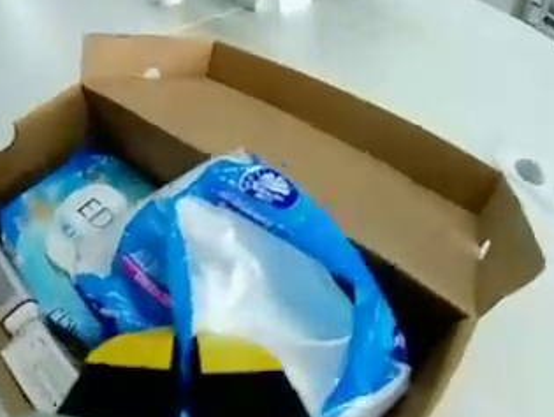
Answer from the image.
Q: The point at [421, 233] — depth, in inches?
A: 8.0
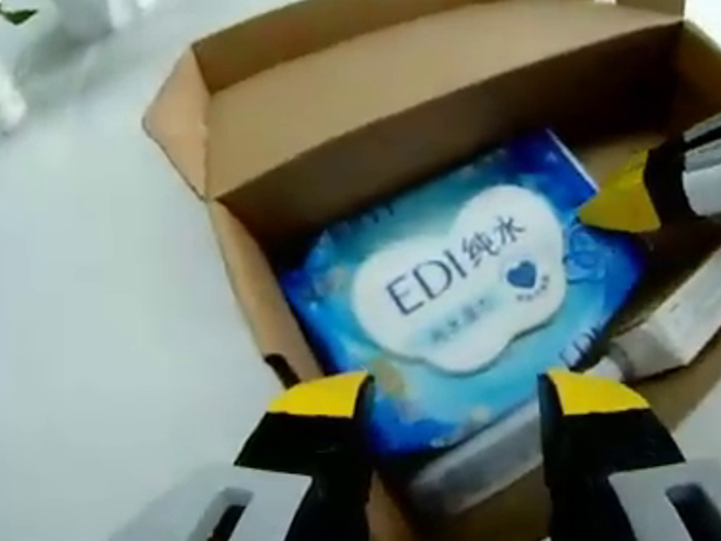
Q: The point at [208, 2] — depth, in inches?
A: 13.4
